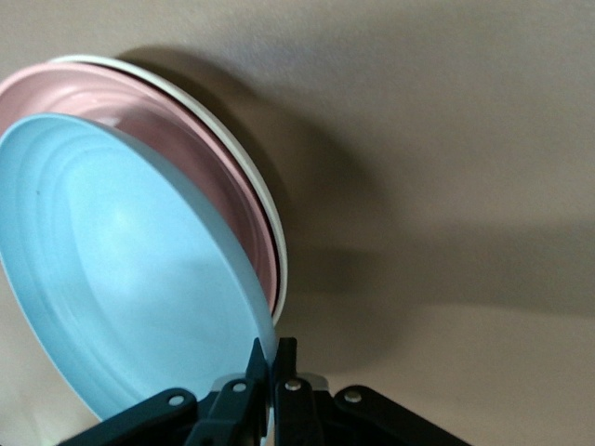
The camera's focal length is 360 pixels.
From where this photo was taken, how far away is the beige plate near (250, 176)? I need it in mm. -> 154mm
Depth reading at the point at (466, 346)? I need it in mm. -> 198mm
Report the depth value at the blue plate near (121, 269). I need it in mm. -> 196mm
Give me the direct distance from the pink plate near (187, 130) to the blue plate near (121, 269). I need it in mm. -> 89mm
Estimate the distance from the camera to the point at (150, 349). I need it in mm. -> 208mm
